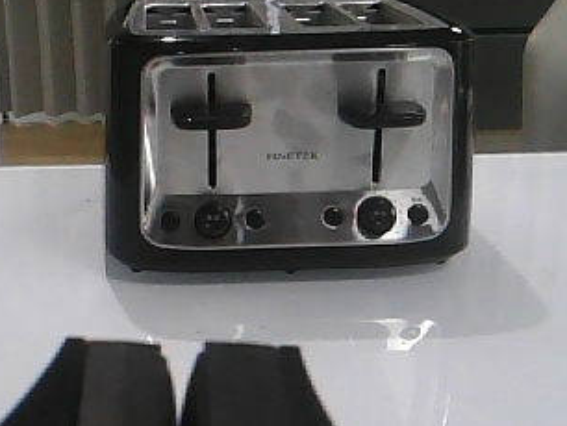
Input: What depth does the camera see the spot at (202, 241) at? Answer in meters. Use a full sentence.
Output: The spot at (202, 241) appears at a camera distance of 0.635 meters.
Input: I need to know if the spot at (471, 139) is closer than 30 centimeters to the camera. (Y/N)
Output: N.
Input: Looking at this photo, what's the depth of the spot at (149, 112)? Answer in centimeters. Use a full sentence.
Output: Measured from the camera, the spot at (149, 112) is 60.9 centimeters away.
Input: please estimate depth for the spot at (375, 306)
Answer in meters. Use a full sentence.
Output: The spot at (375, 306) lies at roughly 0.621 meters from the camera.
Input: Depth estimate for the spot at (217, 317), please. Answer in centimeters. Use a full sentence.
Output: In camera coordinates, the spot at (217, 317) has a depth of 59.5 centimeters.
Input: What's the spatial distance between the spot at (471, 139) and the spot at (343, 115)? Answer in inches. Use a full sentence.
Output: In the real scene, the spot at (471, 139) and the spot at (343, 115) are separated by 3.7 inches, point to point.
